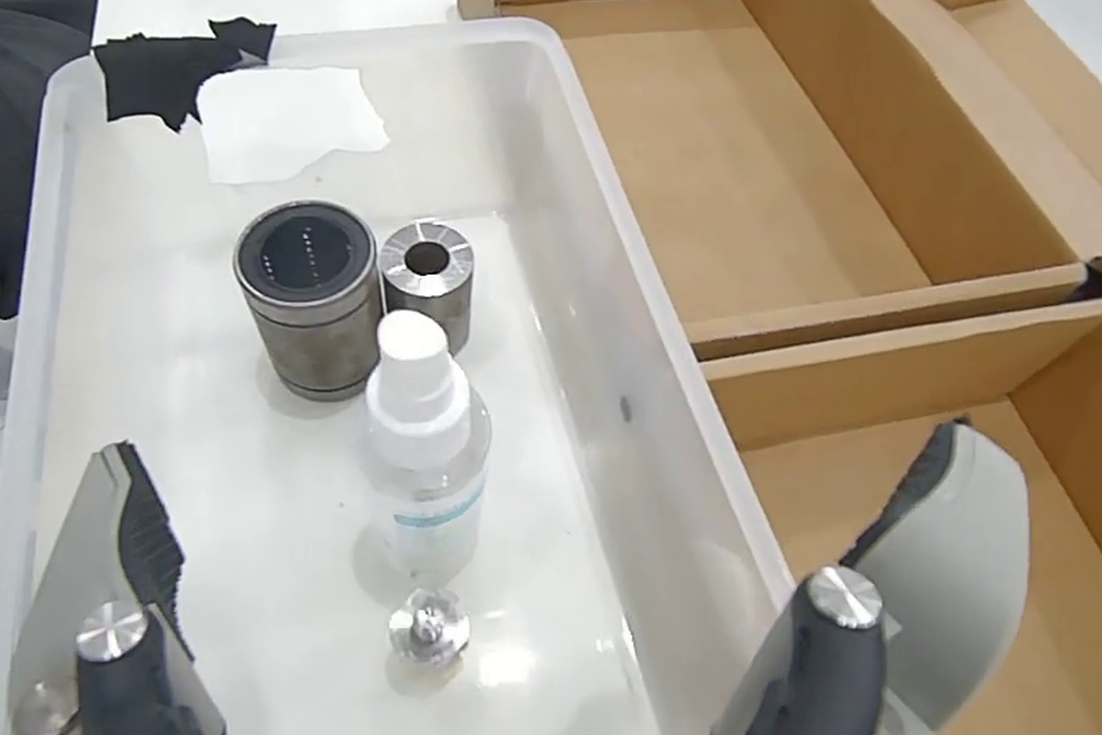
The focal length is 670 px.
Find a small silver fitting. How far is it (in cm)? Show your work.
Position in the image: (427, 630)
Opposite edges: (413, 660), (450, 593)
Span in the image = sqrt((450 - 413)**2 + (660 - 593)**2) = 77 px
True span ~ 2.7 cm
Distance from the camera = focal length * true span / span in the image = 670 * 2.7 / 77 = 23.5 cm
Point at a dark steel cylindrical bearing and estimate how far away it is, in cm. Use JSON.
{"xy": [302, 298], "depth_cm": 23.4}
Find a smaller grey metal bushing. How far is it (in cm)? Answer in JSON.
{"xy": [427, 282], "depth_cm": 26.4}
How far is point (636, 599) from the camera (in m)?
0.25
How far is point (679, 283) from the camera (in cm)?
33.4
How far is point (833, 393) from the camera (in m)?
0.26
